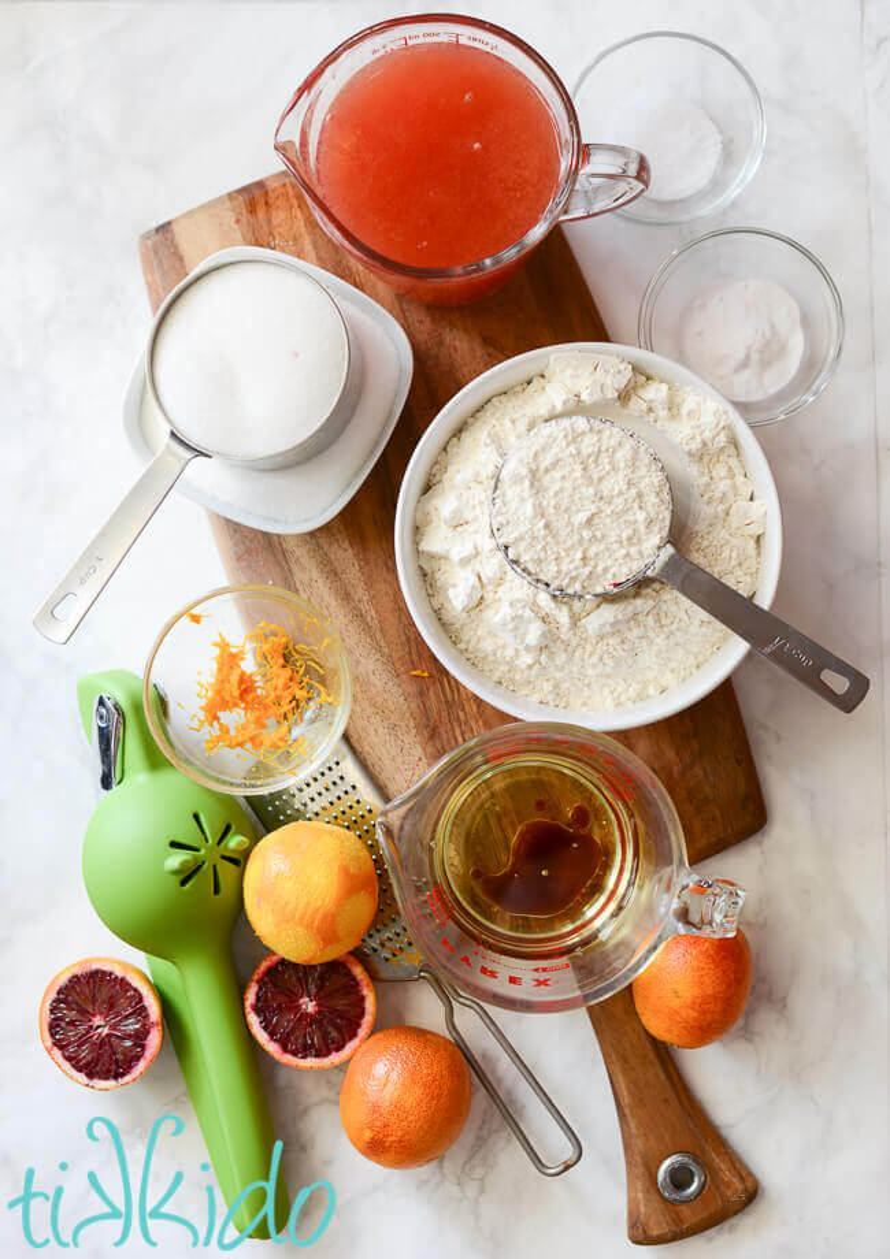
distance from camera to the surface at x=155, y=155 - 793 mm
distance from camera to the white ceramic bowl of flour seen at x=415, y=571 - 712 mm
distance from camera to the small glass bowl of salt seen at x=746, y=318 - 757 mm
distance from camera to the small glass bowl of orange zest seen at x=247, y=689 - 731 mm
